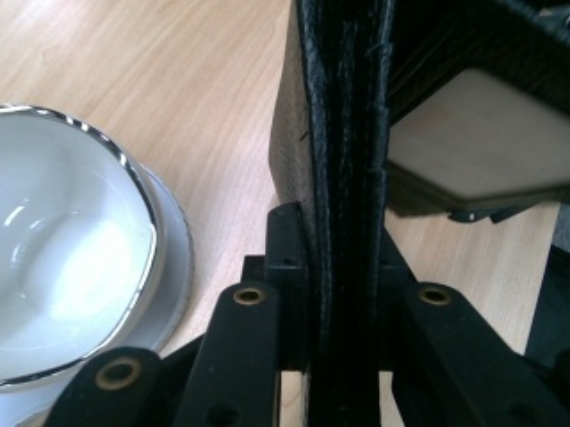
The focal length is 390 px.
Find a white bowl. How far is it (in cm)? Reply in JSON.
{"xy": [40, 225], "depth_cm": 24.3}
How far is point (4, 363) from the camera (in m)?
0.187
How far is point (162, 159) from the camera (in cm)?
28.7
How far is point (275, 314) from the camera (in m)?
0.069
